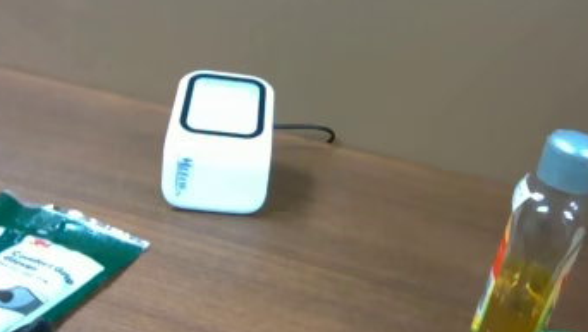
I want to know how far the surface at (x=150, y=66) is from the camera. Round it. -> 26 inches
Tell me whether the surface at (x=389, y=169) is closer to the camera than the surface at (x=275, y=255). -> No
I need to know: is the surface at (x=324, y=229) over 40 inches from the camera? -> No
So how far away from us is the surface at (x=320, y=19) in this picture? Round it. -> 23 inches
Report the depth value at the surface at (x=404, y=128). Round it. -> 24 inches
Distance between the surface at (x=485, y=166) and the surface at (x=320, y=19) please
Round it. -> 9 inches
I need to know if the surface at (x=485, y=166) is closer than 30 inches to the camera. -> Yes
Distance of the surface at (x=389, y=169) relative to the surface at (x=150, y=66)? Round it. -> 12 inches
